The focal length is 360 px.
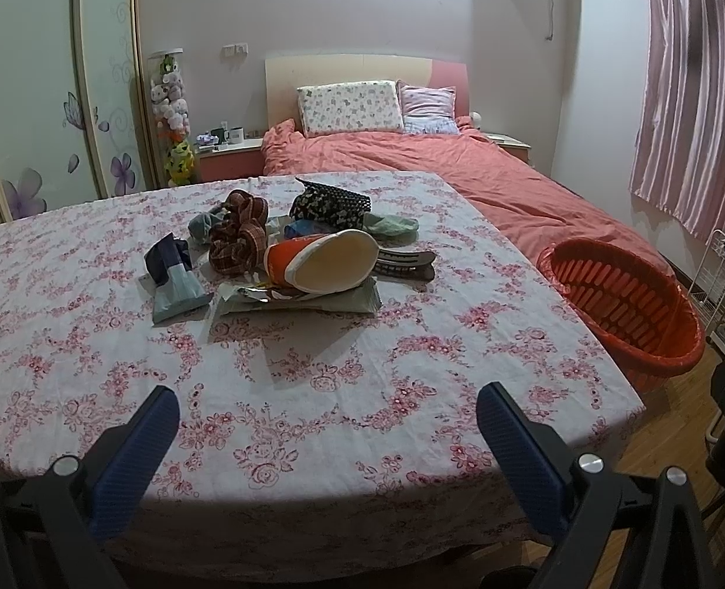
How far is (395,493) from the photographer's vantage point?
193 millimetres

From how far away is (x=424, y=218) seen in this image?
49.6 centimetres

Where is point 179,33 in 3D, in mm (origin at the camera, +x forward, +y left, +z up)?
(1706, 1174, 1756)

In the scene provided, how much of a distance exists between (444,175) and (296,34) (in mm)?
1490

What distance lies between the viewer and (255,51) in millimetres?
1937

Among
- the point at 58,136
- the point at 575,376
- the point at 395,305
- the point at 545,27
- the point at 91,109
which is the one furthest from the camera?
the point at 545,27

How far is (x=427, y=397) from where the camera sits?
24.8cm

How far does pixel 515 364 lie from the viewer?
275 millimetres

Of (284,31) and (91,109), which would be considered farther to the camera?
(284,31)

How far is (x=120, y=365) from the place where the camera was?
0.247 meters

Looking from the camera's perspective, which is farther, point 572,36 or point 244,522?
point 572,36

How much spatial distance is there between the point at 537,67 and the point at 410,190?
9.583 feet

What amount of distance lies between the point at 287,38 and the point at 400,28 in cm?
81.1

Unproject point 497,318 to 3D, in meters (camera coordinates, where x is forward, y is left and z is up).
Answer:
(0.324, -0.127, -0.022)

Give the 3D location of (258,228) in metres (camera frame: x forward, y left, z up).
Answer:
(0.342, 0.102, 0.065)

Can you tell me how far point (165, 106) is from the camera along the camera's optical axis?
1821 mm

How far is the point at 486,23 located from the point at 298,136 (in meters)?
1.834

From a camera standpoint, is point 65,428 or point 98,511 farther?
point 65,428

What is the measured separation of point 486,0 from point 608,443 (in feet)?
10.170

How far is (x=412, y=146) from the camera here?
1952 millimetres

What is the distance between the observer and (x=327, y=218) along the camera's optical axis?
0.393 metres

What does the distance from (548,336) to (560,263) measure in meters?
0.244

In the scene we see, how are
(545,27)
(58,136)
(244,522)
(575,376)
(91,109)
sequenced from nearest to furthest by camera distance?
(244,522) → (575,376) → (58,136) → (91,109) → (545,27)
